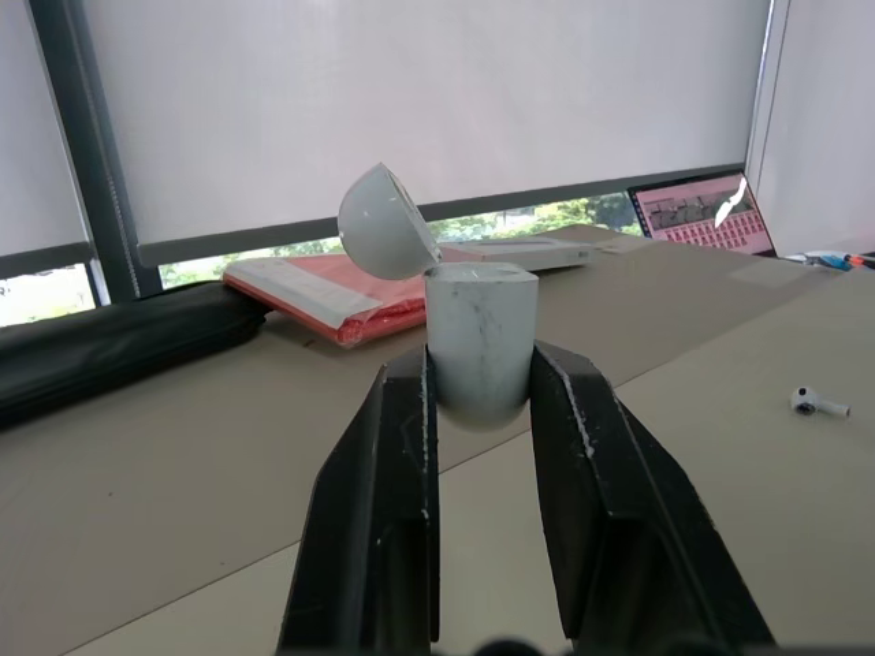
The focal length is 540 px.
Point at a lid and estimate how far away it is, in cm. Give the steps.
Pixel: (387, 223)
Endpoints: (353, 186), (412, 276)
Apparent size = √((412 − 353)² + (276 − 186)²) = 108 px
Actual size ≈ 2.0 cm
Depth = focal length × actual size ÷ apparent size = 540 × 2.0 ÷ 108 = 10.0 cm
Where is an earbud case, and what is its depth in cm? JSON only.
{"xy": [477, 330], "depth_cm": 9.1}
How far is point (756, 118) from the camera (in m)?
1.180
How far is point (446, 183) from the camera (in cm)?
83.1
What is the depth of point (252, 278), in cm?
45.8
